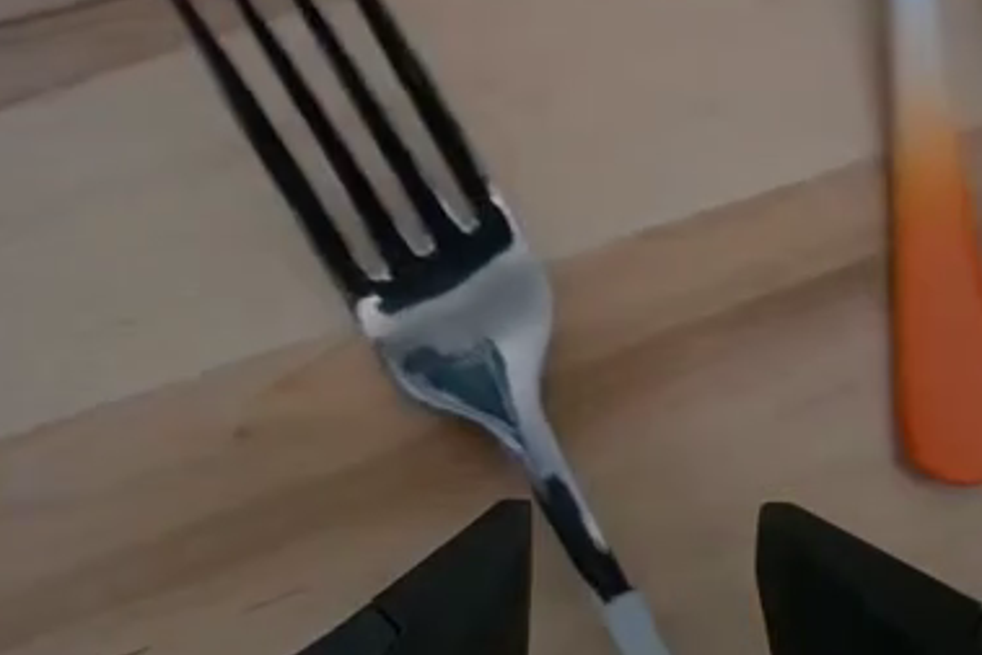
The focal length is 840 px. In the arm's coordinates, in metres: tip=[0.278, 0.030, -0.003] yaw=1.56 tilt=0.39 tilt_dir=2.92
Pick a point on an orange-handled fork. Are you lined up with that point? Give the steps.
Orange-handled fork: pixel (496, 392)
Spot straight below the gripper: (642, 534)
Gap right in the picture ~ -0.021 m
Gap up in the picture ~ 0.021 m
Picture right, in the arm's axes = (cos(yaw), sin(yaw)) = (cos(1.56), sin(1.56)) = (0.011, 1.000)
Picture up, in the arm's axes = (-sin(yaw), cos(yaw)) = (-1.000, 0.011)
Move = gap right * picture right + gap up * picture up = -0.021 * (0.011, 1.000) + 0.021 * (-1.000, 0.011) = (-0.021, -0.021) m
Target = tip + move = (0.278, 0.030) + (-0.021, -0.021) = (0.257, 0.009) m
Length of the move = sqrt((-0.021)**2 + (-0.021)**2) = 0.030 m
Lined up (within 0.02 m)? 0.030 >= 0.02, so no
